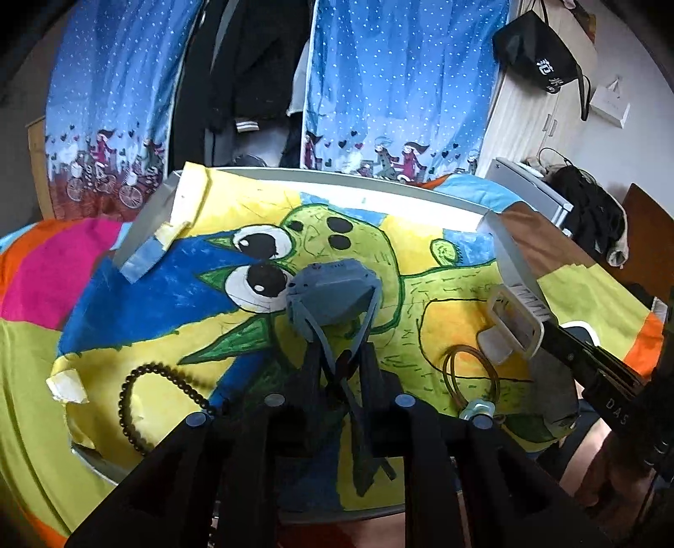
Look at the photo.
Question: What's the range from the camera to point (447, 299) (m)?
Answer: 0.202 m or so.

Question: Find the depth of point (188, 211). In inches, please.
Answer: The depth is 7.6 in.

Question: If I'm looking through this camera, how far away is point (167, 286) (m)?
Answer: It's about 0.161 m away.

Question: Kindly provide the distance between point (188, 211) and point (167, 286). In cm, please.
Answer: It's about 7.3 cm.

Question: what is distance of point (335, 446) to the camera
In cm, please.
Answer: About 12.2 cm from the camera.

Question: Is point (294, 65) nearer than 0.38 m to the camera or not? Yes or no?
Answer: No.

